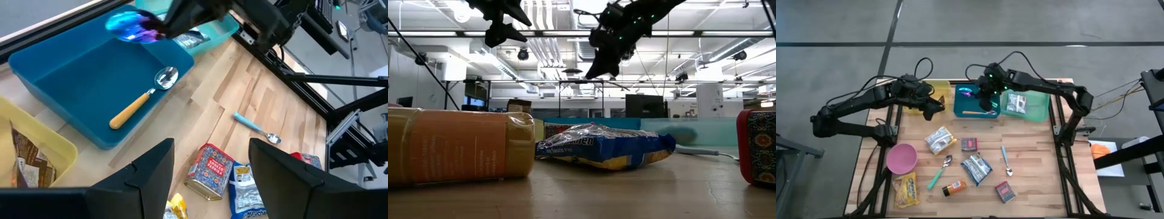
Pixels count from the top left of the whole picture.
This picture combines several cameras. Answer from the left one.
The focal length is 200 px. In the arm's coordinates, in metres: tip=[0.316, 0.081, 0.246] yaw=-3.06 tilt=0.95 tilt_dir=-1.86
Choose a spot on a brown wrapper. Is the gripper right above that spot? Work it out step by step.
Brown wrapper: at (22, 156)
Spot straight below the gripper: (129, 194)
Gap right in the image ≈ -0.127 m
Gap up in the image ≈ 0.020 m
Image right, in the arm's axes = (cos(yaw), sin(yaw)) = (cos(-3.06), sin(-3.06)) = (-0.997, -0.082)
Image up, in the arm's axes = (-sin(yaw), cos(yaw)) = (0.082, -0.997)
Move = gap right × image right + gap up × image up = -0.127 × (-0.997, -0.082) + 0.020 × (0.082, -0.997) = (0.128, -0.010) m
Target = tip + move = (0.316, 0.081) + (0.128, -0.010) = (0.444, 0.071) m
Length of the move = √(0.128² + (-0.010)²) = 0.128 m
Lined up (within 0.02 m)? 0.128 ≥ 0.02, so no
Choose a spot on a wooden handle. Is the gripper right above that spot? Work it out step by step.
Wooden handle: at (140, 99)
Spot straight below the gripper: (129, 194)
Gap right in the image ≈ -0.007 m (as if seen from straight overhead; perspective puts the point's pixel right of the landing spot)
Gap up in the image ≈ 0.171 m
Image right, in the arm's axes = (cos(yaw), sin(yaw)) = (cos(-3.06), sin(-3.06)) = (-0.997, -0.082)
Image up, in the arm's axes = (-sin(yaw), cos(yaw)) = (0.082, -0.997)
Move = gap right × image right + gap up × image up = -0.007 × (-0.997, -0.082) + 0.171 × (0.082, -0.997) = (0.021, -0.170) m
Target = tip + move = (0.316, 0.081) + (0.021, -0.170) = (0.337, -0.089) m
Length of the move = √(0.021² + (-0.170)²) = 0.171 m
Lined up (within 0.02 m)? 0.171 ≥ 0.02, so no
